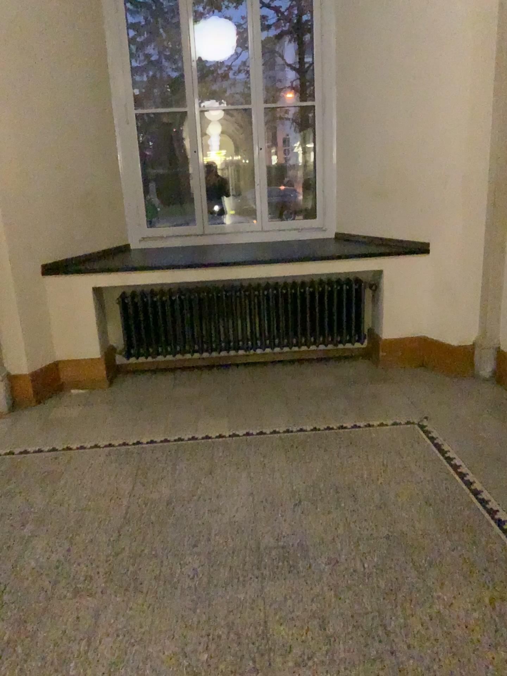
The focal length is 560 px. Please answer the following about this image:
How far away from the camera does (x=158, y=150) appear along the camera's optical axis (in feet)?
15.8

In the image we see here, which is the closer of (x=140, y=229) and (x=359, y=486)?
(x=359, y=486)

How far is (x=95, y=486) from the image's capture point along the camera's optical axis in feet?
9.42

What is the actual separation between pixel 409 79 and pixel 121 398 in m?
3.07

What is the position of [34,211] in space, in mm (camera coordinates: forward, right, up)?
(3854, -1493, 817)

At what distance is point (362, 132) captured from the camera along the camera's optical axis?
14.9 feet

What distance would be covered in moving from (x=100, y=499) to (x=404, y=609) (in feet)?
4.92

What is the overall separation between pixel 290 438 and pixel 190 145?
277cm

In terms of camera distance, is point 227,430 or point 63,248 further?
point 63,248

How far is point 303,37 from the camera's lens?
15.3ft

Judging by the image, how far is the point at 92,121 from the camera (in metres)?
4.45

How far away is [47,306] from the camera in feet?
13.3

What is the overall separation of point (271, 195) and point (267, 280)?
42.7 inches

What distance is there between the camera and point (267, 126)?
15.7 feet

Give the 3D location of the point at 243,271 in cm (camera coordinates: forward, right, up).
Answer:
(418, -7, 44)

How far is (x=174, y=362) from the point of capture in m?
4.44

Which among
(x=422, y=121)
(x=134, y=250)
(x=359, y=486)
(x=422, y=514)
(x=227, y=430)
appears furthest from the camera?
(x=134, y=250)

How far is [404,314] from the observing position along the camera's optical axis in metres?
4.33

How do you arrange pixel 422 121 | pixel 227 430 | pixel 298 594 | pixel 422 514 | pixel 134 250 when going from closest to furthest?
pixel 298 594, pixel 422 514, pixel 227 430, pixel 422 121, pixel 134 250

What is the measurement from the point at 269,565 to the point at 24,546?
1.07 meters

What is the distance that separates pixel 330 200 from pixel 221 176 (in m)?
0.97

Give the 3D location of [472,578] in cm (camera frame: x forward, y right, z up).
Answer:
(213, 83, -94)

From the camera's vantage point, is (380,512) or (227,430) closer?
(380,512)
